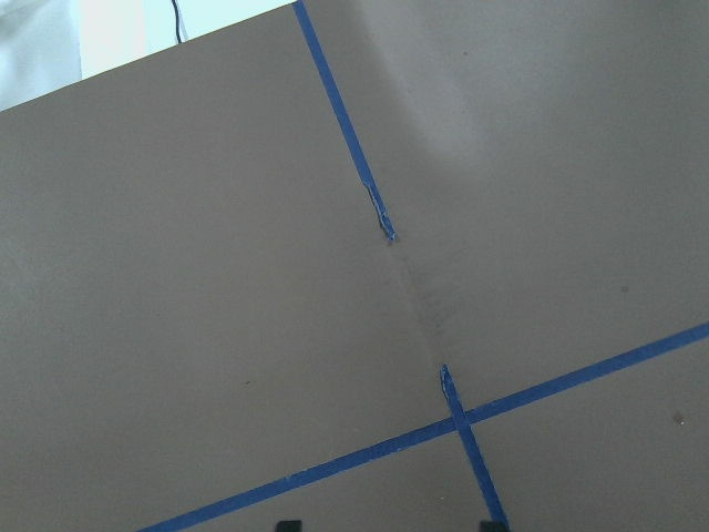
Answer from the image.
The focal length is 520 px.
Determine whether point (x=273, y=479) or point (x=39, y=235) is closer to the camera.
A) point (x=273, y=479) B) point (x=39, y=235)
A) point (x=273, y=479)
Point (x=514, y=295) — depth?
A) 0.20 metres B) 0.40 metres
B) 0.40 metres
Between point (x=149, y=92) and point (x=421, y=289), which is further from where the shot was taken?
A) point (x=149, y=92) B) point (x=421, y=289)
A) point (x=149, y=92)
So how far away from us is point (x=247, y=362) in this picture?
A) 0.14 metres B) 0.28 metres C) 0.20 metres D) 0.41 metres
D) 0.41 metres
